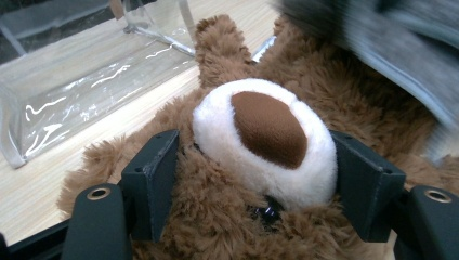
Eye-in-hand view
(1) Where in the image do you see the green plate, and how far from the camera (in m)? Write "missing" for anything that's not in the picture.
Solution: missing
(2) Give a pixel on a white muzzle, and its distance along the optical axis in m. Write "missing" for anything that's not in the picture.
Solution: (271,134), 0.086 meters
